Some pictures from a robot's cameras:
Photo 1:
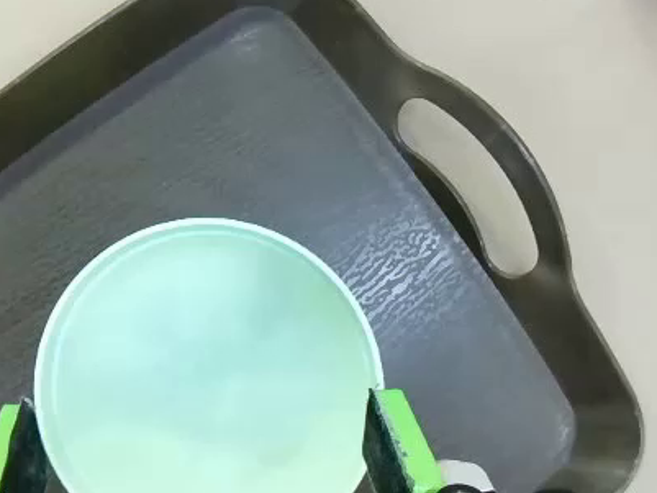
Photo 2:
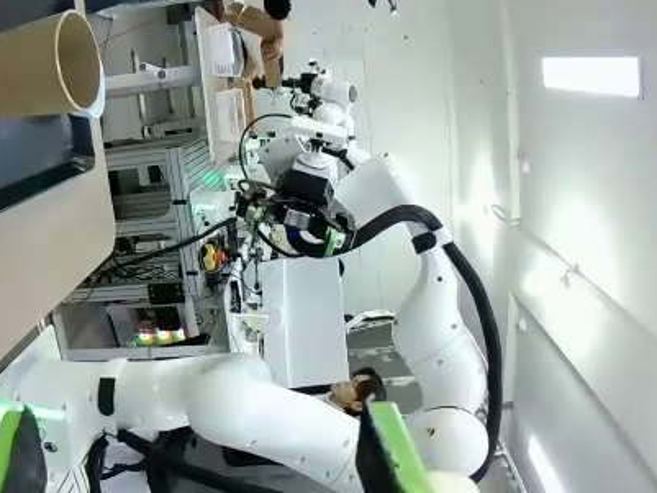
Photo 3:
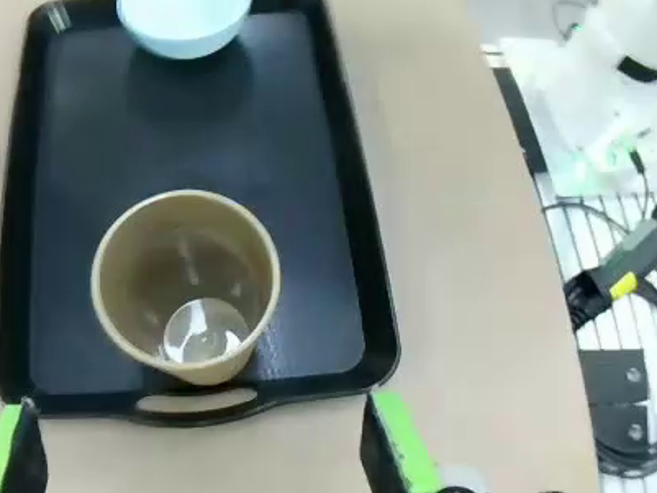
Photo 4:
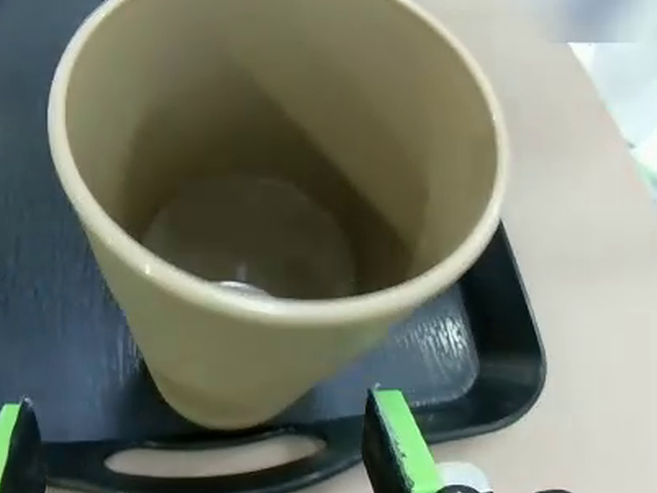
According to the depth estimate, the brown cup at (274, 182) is 7.6 inches from the camera.
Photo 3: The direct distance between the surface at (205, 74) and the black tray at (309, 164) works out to 5.1 inches.
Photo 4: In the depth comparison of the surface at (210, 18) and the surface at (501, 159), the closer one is the surface at (501, 159).
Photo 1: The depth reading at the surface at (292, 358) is 7.5 inches.
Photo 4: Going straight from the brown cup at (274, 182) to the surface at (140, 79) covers 2.7 inches.
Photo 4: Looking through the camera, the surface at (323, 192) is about 7.4 inches away.
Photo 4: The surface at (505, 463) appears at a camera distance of 9.9 inches.
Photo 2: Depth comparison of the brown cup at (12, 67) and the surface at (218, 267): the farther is the surface at (218, 267).
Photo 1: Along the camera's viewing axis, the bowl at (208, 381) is 7.5 inches out.
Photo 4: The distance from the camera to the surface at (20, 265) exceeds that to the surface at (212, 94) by 3.5 inches.
